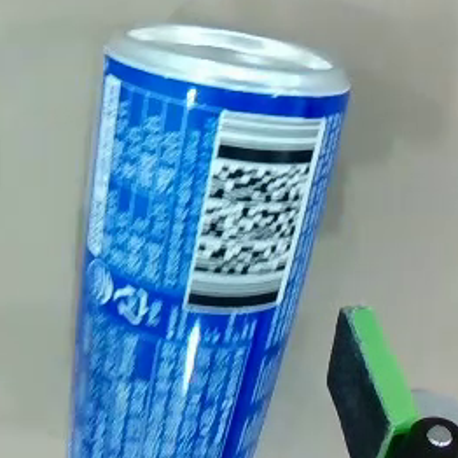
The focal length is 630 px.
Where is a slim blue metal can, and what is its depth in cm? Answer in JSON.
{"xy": [203, 319], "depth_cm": 12.6}
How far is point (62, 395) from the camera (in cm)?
20.6
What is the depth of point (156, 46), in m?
0.119
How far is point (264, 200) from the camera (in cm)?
11.7
